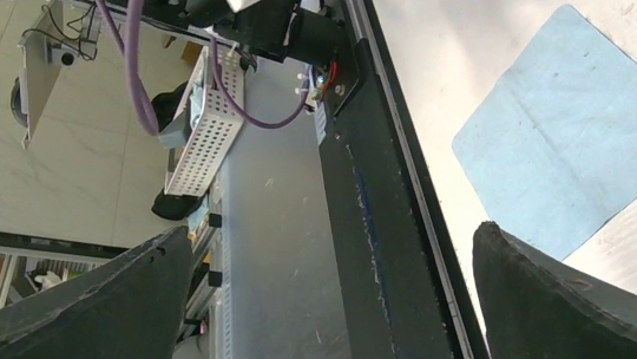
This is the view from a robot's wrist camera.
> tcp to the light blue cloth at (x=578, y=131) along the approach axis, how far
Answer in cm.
About 13.3 centimeters.
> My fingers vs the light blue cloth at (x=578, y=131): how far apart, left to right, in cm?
15.3 centimeters right.
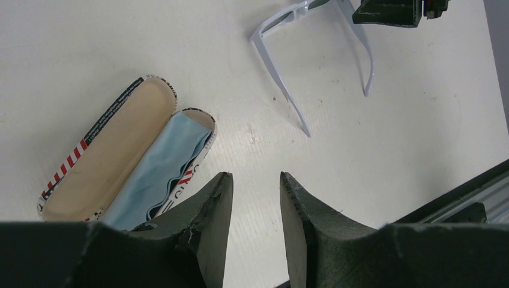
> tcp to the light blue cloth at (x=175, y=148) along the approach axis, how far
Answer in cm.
About 9.2 centimeters.
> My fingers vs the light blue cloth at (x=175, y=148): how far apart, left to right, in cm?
9.0 centimeters left.
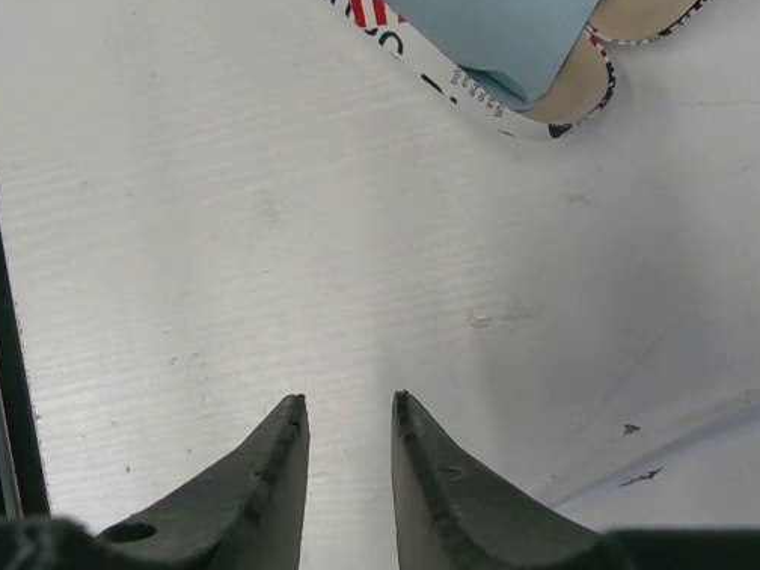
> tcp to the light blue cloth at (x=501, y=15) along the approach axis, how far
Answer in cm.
About 12.1 centimeters.
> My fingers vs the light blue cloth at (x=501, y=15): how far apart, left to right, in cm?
4.8 centimeters right.
